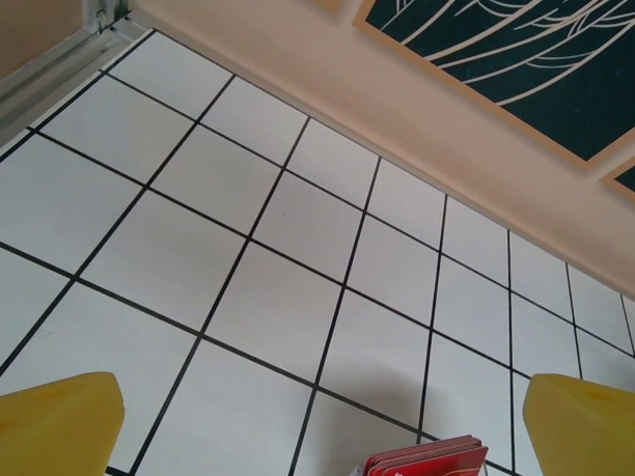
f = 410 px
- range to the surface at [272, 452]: 28.6 centimeters.
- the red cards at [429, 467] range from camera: 25.3 centimeters.
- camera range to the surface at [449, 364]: 38.9 centimeters.
